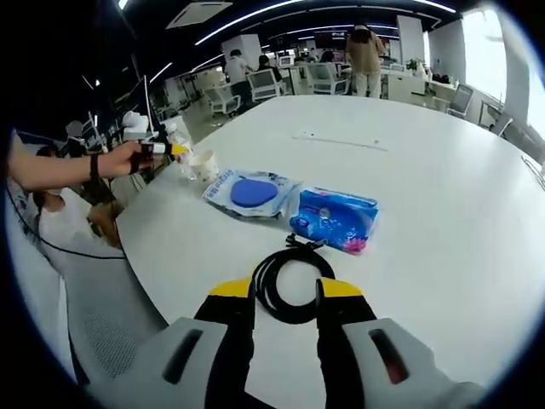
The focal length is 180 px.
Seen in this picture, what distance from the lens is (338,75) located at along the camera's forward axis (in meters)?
2.176

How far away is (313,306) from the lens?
0.193 m

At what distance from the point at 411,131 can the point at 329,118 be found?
0.310 metres

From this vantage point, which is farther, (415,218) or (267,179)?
(267,179)

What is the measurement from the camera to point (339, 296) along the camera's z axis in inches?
3.27

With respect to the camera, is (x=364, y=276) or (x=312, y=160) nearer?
(x=364, y=276)

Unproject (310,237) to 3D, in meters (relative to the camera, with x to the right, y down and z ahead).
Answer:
(0.045, 0.058, 0.271)

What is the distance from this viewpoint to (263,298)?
0.210 meters

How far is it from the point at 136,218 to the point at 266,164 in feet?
1.416

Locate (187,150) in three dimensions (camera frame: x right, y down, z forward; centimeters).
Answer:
(-25.3, -13.3, 42.7)

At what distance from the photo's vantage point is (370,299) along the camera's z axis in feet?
0.598

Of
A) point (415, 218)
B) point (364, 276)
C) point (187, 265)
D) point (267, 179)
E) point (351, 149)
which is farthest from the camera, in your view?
point (351, 149)

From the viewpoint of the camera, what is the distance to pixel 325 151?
1.467ft

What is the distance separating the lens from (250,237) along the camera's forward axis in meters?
0.297

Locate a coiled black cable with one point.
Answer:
(294, 281)

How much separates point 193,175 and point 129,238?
0.898 feet

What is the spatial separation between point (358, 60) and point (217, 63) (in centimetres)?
429.8

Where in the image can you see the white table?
[443, 170]

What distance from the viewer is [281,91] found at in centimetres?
266.5
